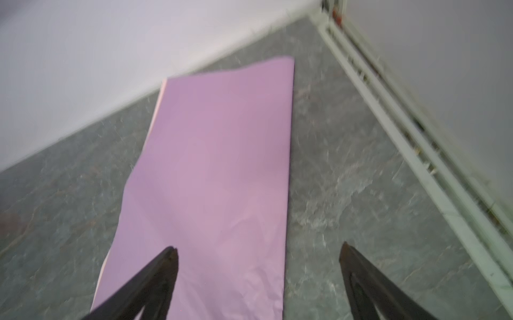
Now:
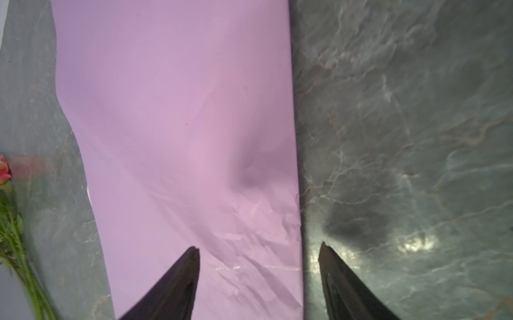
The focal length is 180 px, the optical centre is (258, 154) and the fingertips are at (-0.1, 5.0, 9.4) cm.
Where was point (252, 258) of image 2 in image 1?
out of view
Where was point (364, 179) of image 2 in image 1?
[315, 284]
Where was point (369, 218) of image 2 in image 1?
[318, 309]
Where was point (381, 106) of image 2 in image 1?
[322, 248]
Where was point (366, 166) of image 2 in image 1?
[316, 276]
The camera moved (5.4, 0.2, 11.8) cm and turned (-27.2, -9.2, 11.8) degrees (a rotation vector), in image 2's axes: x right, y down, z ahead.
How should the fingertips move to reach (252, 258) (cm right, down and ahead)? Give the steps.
In image 1: out of view, so can't triangulate
Depth ≈ 13.2 cm
Right of the camera ≈ -0.5 cm
Down from the camera ≈ 7.2 cm
From the fingertips = (right, down, depth) - fingertips = (-0.5, 7.2, 13.2) - (-0.1, 5.0, 9.4) = (-0.4, 2.2, 3.8) cm
Would closing now pinch that exact spot? no
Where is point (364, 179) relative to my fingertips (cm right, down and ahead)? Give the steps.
In image 1: (315, 284)
Lens distortion: small, but non-square pixels can throw off triangulation
Depth ≈ 9.3 cm
Right of the camera = (x - centre x) * depth / focal length = (364 - 258) * 9.3 / 180 = 5.5 cm
Down from the camera = (y - centre y) * depth / focal length = (179 - 154) * 9.3 / 180 = 1.3 cm
From the fingertips = (right, down, depth) - fingertips = (5.5, 1.3, 9.3) - (-0.1, 5.0, 9.4) = (5.6, -3.7, -0.1) cm
Would closing now pinch that exact spot? no
